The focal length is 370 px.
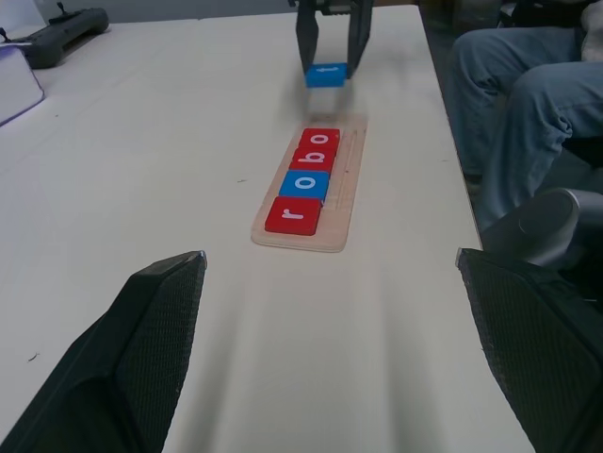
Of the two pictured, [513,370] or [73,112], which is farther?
[73,112]

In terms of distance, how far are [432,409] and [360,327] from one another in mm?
49

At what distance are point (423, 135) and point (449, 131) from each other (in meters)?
0.024

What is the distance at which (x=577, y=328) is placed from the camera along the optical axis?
62 mm

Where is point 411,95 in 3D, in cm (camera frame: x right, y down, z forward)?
(10.8, -13.2, 36.9)

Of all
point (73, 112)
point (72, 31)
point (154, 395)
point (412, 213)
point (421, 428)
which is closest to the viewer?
point (154, 395)

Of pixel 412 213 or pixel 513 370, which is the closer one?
pixel 513 370

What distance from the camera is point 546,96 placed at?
0.866m

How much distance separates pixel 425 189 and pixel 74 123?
1.185 ft

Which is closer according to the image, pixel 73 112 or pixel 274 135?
pixel 274 135

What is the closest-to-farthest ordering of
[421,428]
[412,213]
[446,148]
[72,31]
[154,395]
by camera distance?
[154,395] → [421,428] → [412,213] → [446,148] → [72,31]

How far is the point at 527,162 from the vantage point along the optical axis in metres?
0.919

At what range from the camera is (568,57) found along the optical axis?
3.117 feet

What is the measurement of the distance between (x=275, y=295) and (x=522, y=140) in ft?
3.050

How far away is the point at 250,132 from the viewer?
342mm

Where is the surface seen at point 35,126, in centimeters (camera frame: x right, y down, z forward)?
(-28.5, -10.9, 39.4)

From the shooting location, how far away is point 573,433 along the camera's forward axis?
62 millimetres

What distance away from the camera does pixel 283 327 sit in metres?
0.194

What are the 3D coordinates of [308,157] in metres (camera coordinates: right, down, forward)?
(0.005, -0.056, 0.296)

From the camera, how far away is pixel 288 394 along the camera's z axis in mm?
168

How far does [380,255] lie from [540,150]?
0.893m

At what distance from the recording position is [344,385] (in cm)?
17.0

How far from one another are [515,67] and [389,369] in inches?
41.85
